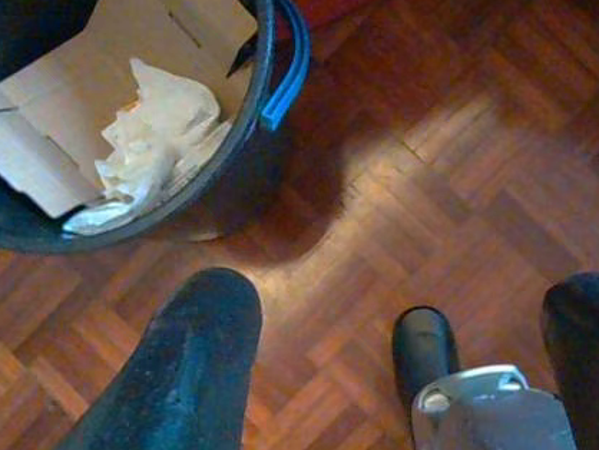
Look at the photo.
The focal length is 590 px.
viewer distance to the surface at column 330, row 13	640 mm
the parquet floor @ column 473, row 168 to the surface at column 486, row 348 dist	200 mm
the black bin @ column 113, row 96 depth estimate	556 mm
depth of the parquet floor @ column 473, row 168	626 mm
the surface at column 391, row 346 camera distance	619 mm
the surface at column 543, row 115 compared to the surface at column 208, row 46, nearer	the surface at column 208, row 46
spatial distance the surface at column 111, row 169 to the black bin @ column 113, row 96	74 mm
